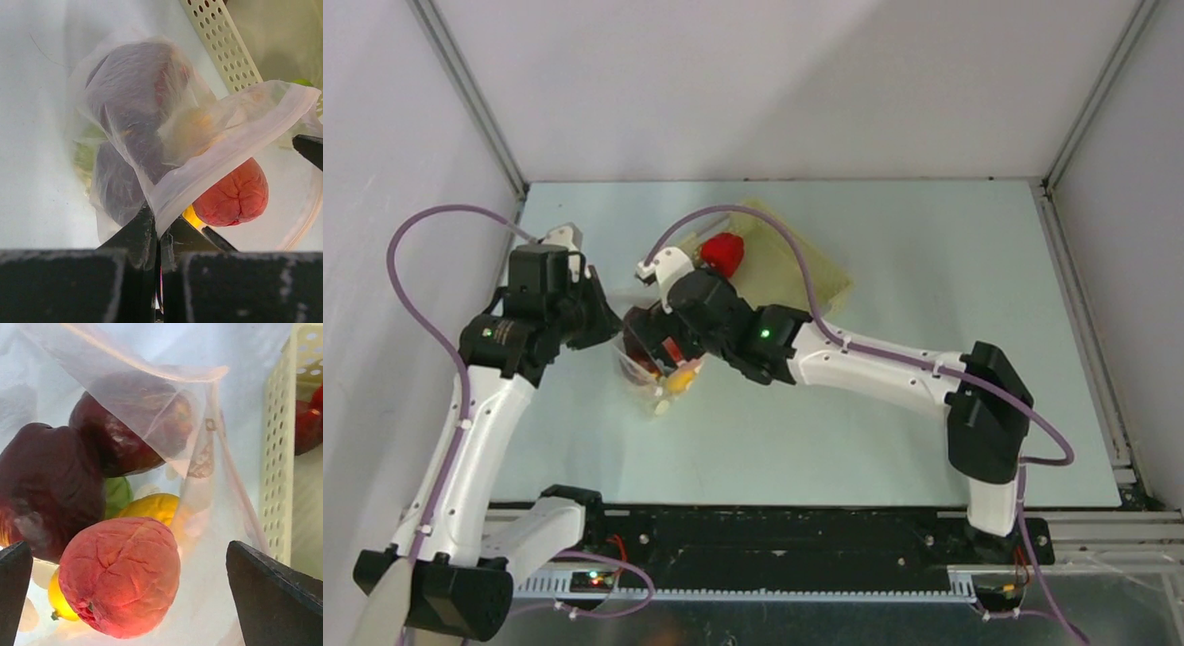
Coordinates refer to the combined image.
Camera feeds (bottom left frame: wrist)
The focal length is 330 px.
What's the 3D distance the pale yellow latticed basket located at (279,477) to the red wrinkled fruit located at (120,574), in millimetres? About 196 millimetres.
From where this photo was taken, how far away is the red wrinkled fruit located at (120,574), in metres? About 0.154 metres.
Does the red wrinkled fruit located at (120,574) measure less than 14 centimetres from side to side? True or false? True.
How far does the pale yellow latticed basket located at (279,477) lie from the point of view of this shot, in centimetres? About 28.6 centimetres.
